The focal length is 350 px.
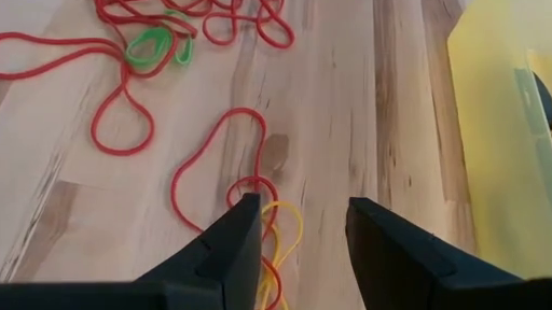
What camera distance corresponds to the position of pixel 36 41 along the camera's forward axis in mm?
208

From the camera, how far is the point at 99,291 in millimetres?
35

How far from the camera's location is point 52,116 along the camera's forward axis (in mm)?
191

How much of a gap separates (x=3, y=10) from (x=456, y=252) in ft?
0.902

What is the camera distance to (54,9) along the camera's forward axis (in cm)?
22.1

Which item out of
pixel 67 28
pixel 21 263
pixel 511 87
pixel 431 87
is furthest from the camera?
pixel 431 87

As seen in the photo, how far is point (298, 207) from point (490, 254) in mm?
110

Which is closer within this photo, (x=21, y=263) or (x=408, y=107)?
(x=21, y=263)

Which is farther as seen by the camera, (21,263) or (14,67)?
(14,67)

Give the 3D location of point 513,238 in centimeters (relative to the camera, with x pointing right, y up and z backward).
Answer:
(12.0, -4.2, -17.6)

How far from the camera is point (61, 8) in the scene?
8.77 inches

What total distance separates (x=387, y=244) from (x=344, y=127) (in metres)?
0.155

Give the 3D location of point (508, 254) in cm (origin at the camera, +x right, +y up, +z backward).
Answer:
(11.9, -5.1, -17.9)

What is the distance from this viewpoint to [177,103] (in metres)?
0.208

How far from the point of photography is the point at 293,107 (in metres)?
0.223

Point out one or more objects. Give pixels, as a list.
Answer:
- yellow band [301, 230]

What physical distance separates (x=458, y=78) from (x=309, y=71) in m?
0.112

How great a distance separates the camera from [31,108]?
19.1 centimetres
